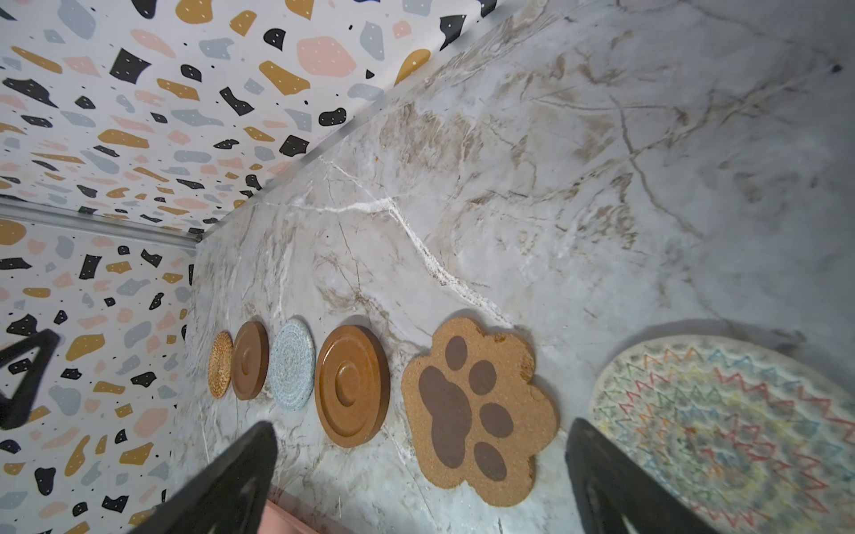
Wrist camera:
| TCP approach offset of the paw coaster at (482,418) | 8 centimetres. |
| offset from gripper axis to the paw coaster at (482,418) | Right 4 centimetres, down 10 centimetres. |
